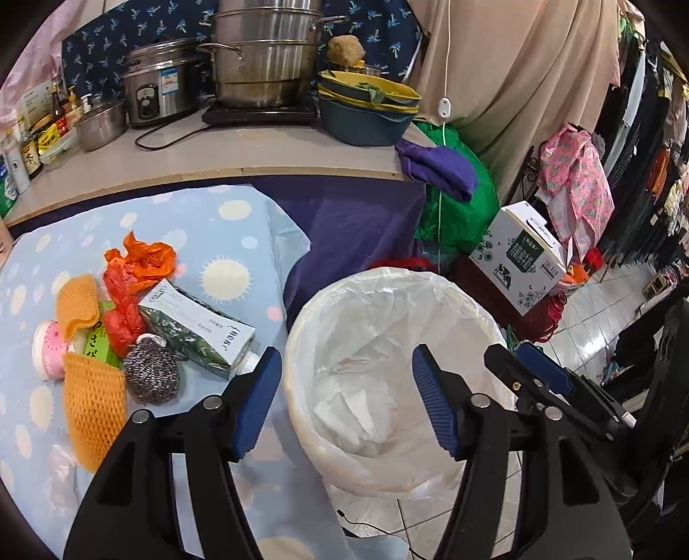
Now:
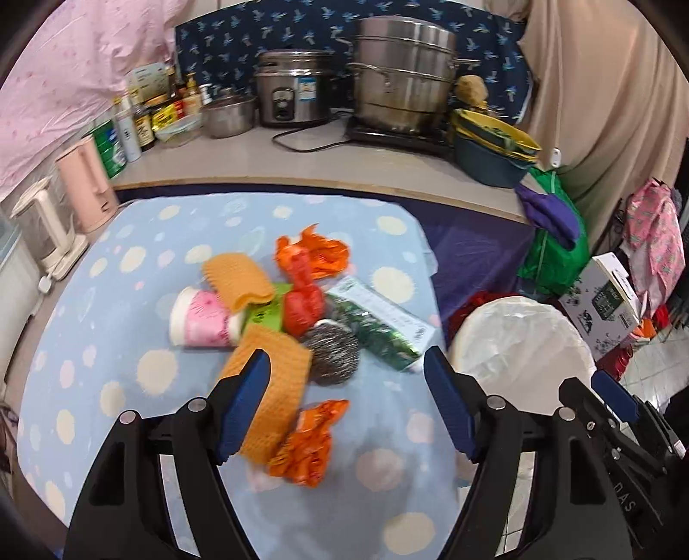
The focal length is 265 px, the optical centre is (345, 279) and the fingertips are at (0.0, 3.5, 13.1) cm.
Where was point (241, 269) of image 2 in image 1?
[74, 293]
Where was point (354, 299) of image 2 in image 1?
[161, 308]
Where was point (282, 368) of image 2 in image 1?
[97, 395]
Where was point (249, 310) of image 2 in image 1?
[87, 335]
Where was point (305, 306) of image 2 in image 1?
[122, 323]
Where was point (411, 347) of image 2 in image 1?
[218, 355]
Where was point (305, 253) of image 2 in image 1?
[118, 266]
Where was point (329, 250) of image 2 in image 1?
[154, 254]
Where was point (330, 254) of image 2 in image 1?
[155, 259]
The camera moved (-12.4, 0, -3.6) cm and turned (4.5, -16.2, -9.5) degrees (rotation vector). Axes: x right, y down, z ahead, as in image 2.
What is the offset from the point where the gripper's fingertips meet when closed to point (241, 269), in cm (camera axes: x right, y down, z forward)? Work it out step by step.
Match in image 1: (74, 293)
Lens distortion: too large to triangulate
Depth ≈ 29.3 cm
Right of the camera ≈ -12.1 cm
Down from the camera ≈ -1.2 cm
From the fingertips = (right, down, depth) − fingertips = (-12.1, -1.2, 29.3) − (0.0, 3.5, 13.1) = (-12.1, -4.7, 16.2) cm
If I closed now, would that point be between the fingertips? no
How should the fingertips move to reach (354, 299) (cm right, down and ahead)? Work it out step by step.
Match in image 1: (161, 308)
Lens distortion: too large to triangulate
Depth ≈ 28.5 cm
Right of the camera = (x − centre x) × depth ÷ focal length = (354 − 345) × 28.5 ÷ 265 = 1.0 cm
Down from the camera = (y − centre y) × depth ÷ focal length = (299 − 279) × 28.5 ÷ 265 = 2.2 cm
From the fingertips = (right, down, depth) − fingertips = (1.0, 2.2, 28.5) − (0.0, 3.5, 13.1) = (1.0, -1.3, 15.4) cm
If I closed now, would that point be between the fingertips? no
